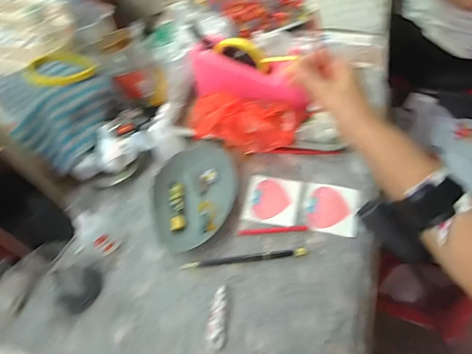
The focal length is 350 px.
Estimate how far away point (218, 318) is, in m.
0.41
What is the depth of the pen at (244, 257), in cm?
45.2
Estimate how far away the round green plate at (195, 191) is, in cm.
51.0
